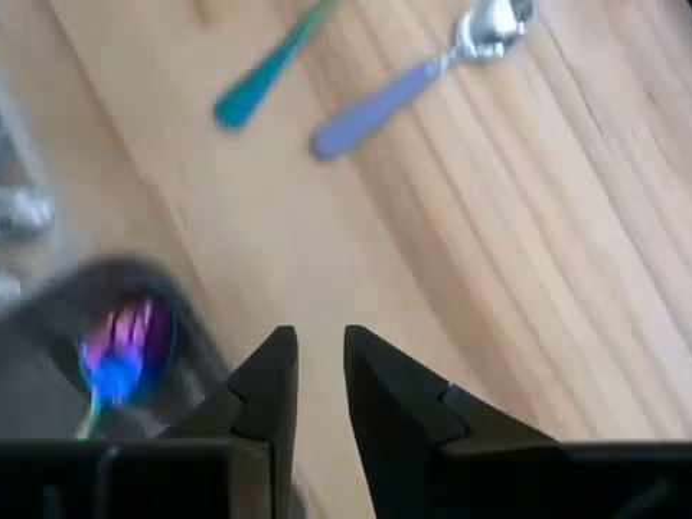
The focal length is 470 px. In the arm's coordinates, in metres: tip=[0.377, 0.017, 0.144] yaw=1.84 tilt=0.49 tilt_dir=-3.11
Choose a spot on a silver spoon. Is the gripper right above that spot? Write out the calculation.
Silver spoon: at (492, 26)
Going straight down, the gripper lands at: (268, 327)
Offset right in the picture ≈ 0.133 m
Offset up in the picture ≈ 0.179 m
Picture right, in the arm's axes = (cos(yaw), sin(yaw)) = (cos(1.84), sin(1.84)) = (-0.266, 0.964)
Picture up, in the arm's axes = (-sin(yaw), cos(yaw)) = (-0.964, -0.266)
Move = offset right × picture right + offset up × picture up = 0.133 × (-0.266, 0.964) + 0.179 × (-0.964, -0.266) = (-0.208, 0.081) m
New position = tip + move = (0.377, 0.017) + (-0.208, 0.081) = (0.169, 0.098) m
Length of the move = √((-0.208)² + 0.081²) = 0.223 m
Lined up (within 0.02 m)? 0.223 ≥ 0.02, so no
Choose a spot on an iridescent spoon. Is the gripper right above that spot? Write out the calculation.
Iridescent spoon: at (235, 107)
Going straight down, the gripper lands at: (268, 327)
Offset right in the picture ≈ -0.020 m
Offset up in the picture ≈ 0.125 m
Picture right, in the arm's axes = (cos(yaw), sin(yaw)) = (cos(1.84), sin(1.84)) = (-0.266, 0.964)
Picture up, in the arm's axes = (-sin(yaw), cos(yaw)) = (-0.964, -0.266)
Move = offset right × picture right + offset up × picture up = -0.020 × (-0.266, 0.964) + 0.125 × (-0.964, -0.266) = (-0.115, -0.053) m
New position = tip + move = (0.377, 0.017) + (-0.115, -0.053) = (0.262, -0.036) m
Length of the move = √((-0.115)² + (-0.053)²) = 0.127 m
Lined up (within 0.02 m)? 0.127 ≥ 0.02, so no
